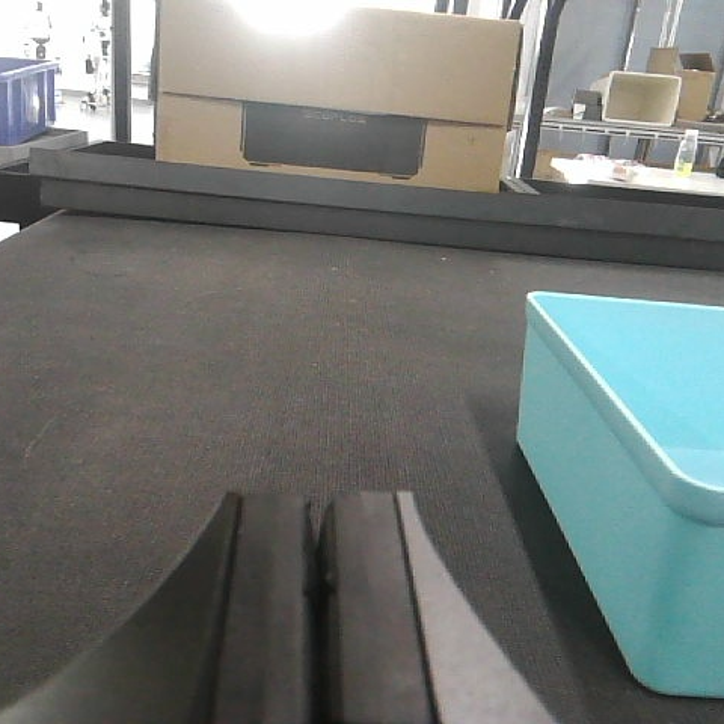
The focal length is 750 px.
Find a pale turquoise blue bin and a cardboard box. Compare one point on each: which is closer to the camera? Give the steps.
Pale turquoise blue bin: pixel (697, 512), depth: about 27.1 cm
Cardboard box: pixel (395, 97), depth: about 96.0 cm
Compare the depths: 27.1 < 96.0
Answer: pale turquoise blue bin
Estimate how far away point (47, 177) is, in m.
0.99
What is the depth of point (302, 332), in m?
0.66
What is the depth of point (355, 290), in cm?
78.5
